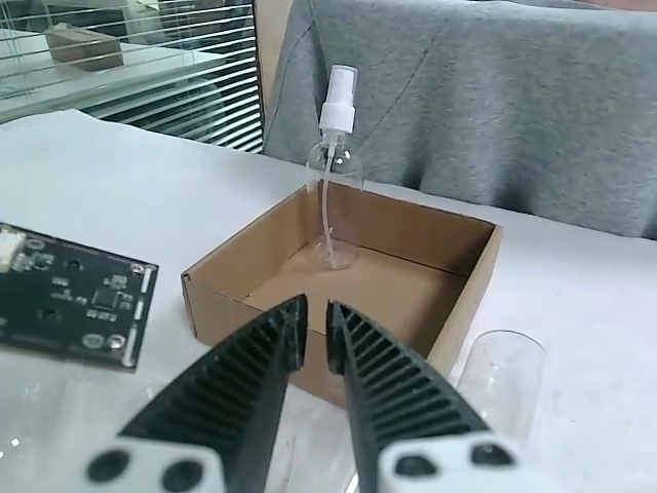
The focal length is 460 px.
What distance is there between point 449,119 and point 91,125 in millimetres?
484

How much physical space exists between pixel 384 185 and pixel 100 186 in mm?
302

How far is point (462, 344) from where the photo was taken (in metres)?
0.309

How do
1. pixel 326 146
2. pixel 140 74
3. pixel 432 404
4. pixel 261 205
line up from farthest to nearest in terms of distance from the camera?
pixel 140 74
pixel 261 205
pixel 326 146
pixel 432 404

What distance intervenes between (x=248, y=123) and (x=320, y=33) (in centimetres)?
75.8

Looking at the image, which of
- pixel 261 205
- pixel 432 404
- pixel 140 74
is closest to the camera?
pixel 432 404

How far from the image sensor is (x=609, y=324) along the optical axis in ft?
1.100

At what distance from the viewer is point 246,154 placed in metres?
0.580

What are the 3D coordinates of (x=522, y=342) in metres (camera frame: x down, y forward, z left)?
(0.064, 0.310, -0.123)

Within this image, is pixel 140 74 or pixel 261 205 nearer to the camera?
pixel 261 205

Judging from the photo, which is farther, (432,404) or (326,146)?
(326,146)

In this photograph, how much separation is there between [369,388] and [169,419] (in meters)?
0.040

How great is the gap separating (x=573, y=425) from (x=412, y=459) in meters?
0.229

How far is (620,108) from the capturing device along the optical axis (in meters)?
0.379

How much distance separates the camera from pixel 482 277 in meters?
0.310

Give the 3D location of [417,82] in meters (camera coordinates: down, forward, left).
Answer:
(-0.156, 0.441, -0.075)

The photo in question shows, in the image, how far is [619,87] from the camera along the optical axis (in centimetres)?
37.2

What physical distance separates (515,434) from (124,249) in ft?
1.066

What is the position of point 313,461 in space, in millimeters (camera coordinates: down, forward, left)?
(108, 234, 12)

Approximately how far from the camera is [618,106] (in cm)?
37.9

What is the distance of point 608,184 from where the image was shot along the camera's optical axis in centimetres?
41.6

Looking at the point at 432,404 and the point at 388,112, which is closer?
the point at 432,404

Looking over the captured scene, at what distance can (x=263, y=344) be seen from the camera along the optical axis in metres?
0.116
